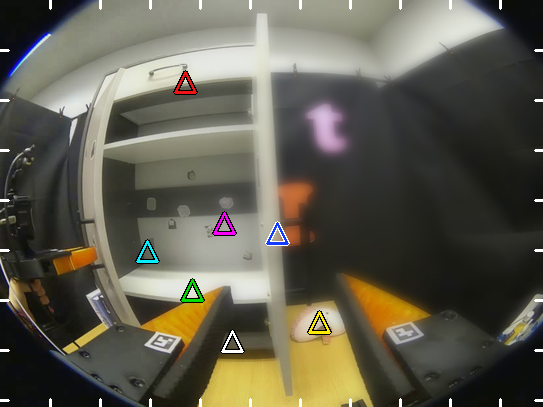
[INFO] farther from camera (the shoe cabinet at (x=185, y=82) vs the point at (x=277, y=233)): The shoe cabinet at (x=185, y=82)
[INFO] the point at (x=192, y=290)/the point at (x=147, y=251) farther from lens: The point at (x=147, y=251)
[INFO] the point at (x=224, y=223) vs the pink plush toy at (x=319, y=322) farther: The point at (x=224, y=223)
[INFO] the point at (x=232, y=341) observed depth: 64.1 centimetres
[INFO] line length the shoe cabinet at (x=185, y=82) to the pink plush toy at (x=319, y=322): 97.4 centimetres
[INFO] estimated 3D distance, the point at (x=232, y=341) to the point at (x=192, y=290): 32.8 centimetres
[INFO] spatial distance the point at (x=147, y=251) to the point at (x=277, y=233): 83.7 centimetres
